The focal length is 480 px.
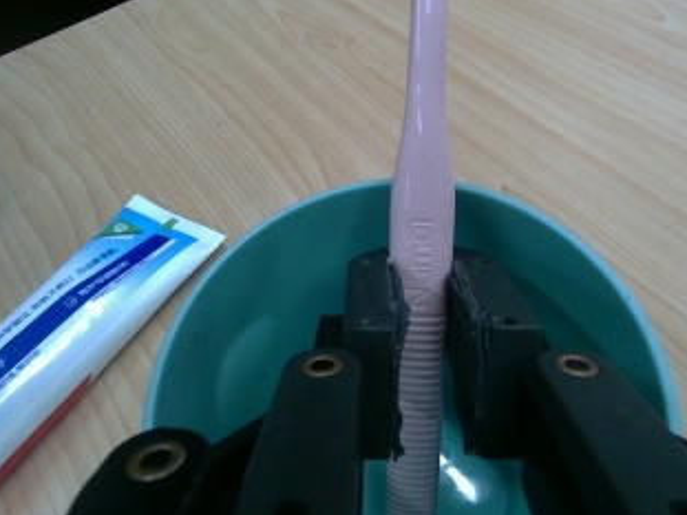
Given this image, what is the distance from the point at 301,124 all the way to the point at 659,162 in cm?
18.3

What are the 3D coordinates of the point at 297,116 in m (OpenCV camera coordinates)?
(-0.026, -0.080, 0.275)

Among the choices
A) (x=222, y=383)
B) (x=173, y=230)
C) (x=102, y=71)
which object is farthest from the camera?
(x=102, y=71)

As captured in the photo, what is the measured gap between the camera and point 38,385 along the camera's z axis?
0.18 meters

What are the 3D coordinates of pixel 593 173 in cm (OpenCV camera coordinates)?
(11.9, -4.0, 22.0)

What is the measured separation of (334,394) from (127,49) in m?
0.35

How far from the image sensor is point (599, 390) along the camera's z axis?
0.06 metres

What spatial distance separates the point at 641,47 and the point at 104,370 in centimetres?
32.4

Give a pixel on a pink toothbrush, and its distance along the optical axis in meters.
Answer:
(423, 206), 0.089 meters

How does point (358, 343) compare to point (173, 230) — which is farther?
point (173, 230)

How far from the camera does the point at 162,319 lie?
0.21m

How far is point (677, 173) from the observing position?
213mm

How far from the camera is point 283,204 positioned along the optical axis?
239mm

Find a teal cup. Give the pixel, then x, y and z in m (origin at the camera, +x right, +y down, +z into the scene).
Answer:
[241,295], at (-0.022, 0.008, 0.104)

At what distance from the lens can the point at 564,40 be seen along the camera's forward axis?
278 mm

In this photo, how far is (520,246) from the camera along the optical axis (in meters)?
0.09

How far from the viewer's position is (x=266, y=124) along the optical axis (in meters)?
0.27

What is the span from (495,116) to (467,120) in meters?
0.01

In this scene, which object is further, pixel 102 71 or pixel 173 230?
pixel 102 71
